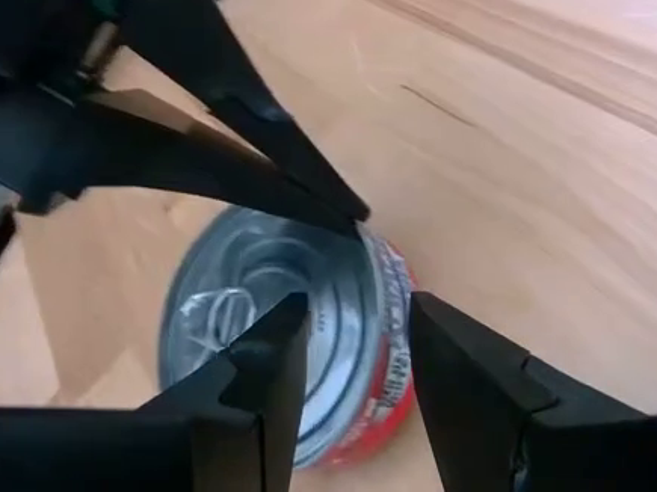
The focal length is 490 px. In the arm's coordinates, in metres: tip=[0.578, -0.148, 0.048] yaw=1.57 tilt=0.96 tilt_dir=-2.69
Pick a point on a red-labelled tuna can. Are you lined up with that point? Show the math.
Red-labelled tuna can: pixel (342, 314)
Where the gripper would land if lowered vertically: (388, 324)
Gap right in the image ≈ -0.012 m
Gap up in the image ≈ 0.004 m
Image right, in the arm's axes = (cos(yaw), sin(yaw)) = (cos(1.57), sin(1.57)) = (0.001, 1.000)
Image up, in the arm's axes = (-sin(yaw), cos(yaw)) = (-1.000, 0.001)
Move = gap right · image right + gap up · image up = -0.012 · (0.001, 1.000) + 0.004 · (-1.000, 0.001) = (-0.004, -0.012) m
Target = tip + move = (0.578, -0.148) + (-0.004, -0.012) = (0.574, -0.160) m
Distance to move = √((-0.004)² + (-0.012)²) = 0.013 m
Lined up (within 0.02 m)? 0.013 < 0.02, so yes
